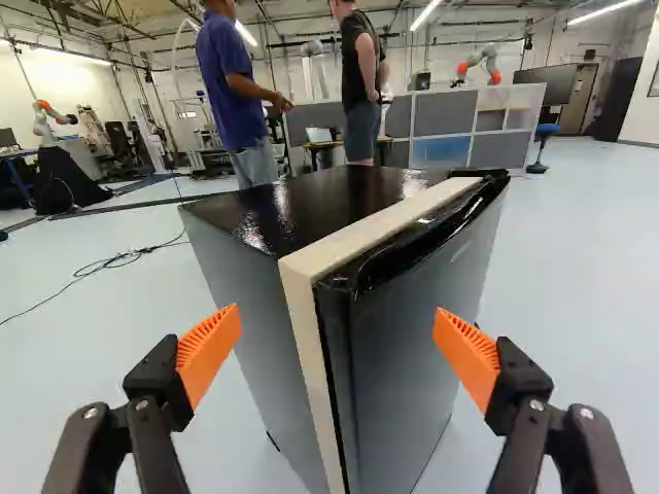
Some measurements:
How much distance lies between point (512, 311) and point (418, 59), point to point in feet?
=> 26.5
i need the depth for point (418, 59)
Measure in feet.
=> 22.2
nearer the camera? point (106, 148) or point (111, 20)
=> point (111, 20)
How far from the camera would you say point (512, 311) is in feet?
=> 4.2
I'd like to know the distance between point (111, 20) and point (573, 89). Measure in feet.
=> 33.9
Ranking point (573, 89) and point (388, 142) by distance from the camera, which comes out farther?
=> point (573, 89)
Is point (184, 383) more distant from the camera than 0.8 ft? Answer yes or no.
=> no
